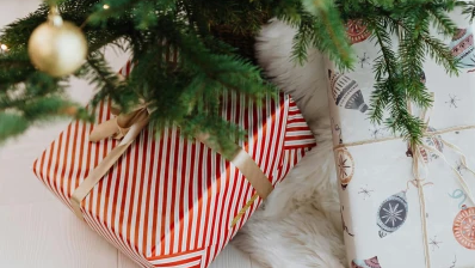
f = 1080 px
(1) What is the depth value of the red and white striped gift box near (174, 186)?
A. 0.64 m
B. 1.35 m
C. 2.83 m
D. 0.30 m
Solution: B. 1.35 m
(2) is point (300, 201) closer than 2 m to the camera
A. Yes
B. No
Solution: A. Yes
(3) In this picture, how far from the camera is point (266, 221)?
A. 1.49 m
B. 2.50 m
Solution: A. 1.49 m
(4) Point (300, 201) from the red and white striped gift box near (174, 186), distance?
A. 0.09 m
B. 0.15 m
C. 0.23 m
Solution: C. 0.23 m
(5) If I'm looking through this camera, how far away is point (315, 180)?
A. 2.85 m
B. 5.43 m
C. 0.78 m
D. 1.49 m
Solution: D. 1.49 m
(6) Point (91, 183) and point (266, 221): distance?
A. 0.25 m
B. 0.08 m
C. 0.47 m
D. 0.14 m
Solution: A. 0.25 m
